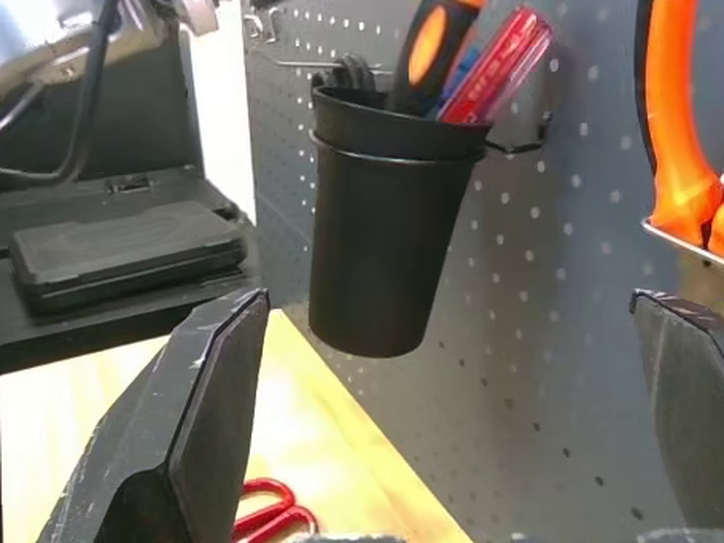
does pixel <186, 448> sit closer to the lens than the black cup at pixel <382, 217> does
Yep.
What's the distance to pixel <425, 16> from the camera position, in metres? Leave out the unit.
0.251
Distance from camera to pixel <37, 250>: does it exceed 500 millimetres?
Yep.
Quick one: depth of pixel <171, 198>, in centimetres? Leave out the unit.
137.8
